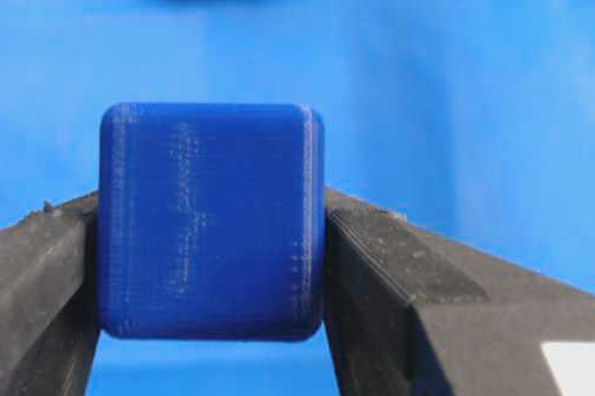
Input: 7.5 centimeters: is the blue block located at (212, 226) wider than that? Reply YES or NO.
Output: NO
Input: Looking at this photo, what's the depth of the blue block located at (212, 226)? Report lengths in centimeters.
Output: 13.0
